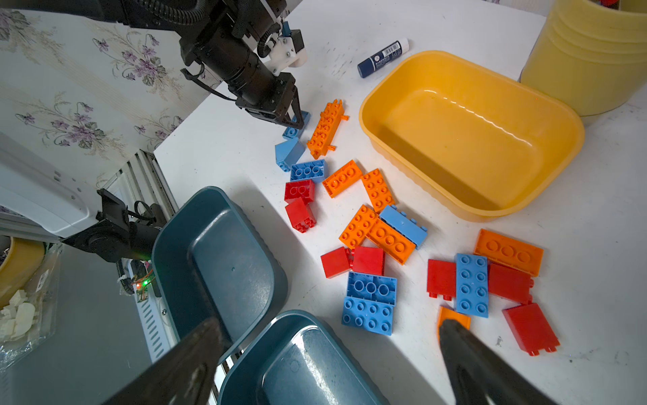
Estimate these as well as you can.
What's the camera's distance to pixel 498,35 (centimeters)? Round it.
39
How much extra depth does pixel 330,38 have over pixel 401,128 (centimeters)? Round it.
15
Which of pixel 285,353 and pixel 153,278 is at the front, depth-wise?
pixel 285,353
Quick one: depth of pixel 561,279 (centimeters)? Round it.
26
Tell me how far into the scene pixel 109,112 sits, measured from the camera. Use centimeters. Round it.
55
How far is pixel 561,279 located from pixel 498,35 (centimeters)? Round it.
37
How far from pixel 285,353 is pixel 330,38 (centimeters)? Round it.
60
